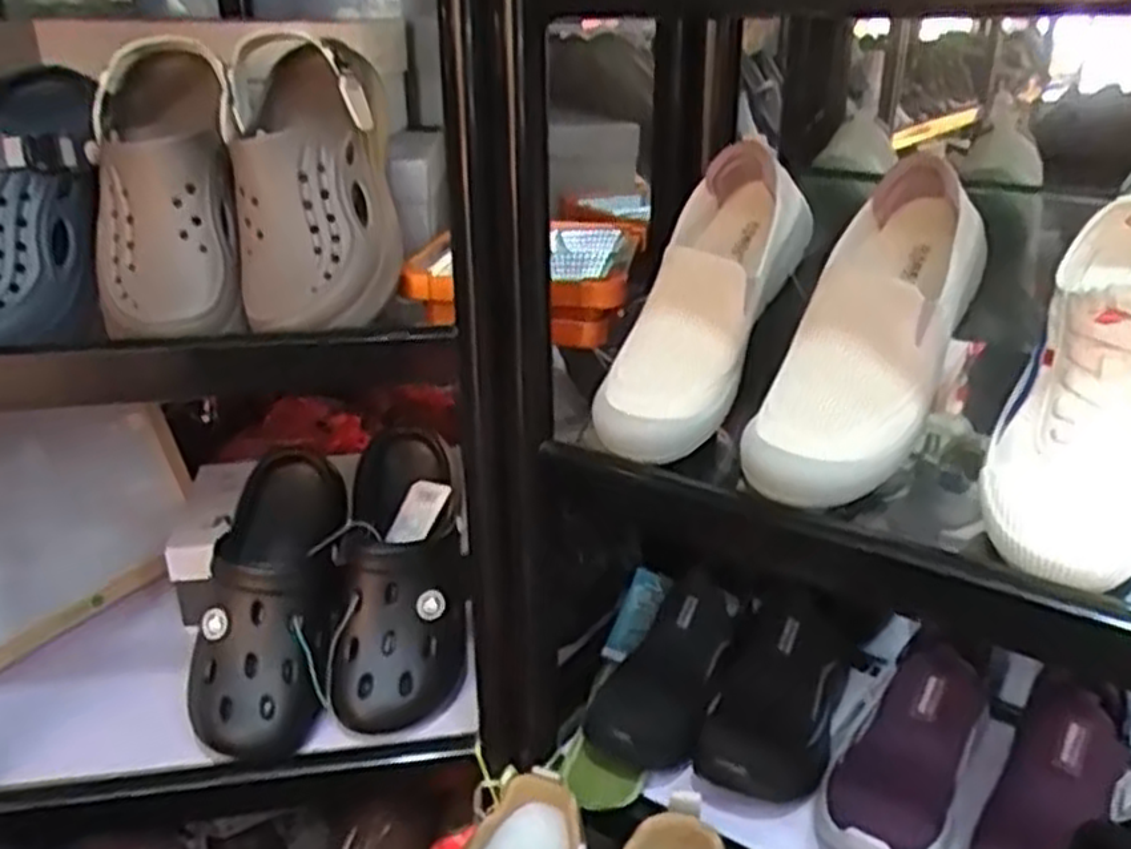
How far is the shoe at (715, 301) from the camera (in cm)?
63.4
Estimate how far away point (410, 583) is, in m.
0.777
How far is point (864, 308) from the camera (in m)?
0.537
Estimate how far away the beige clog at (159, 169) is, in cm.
65.1
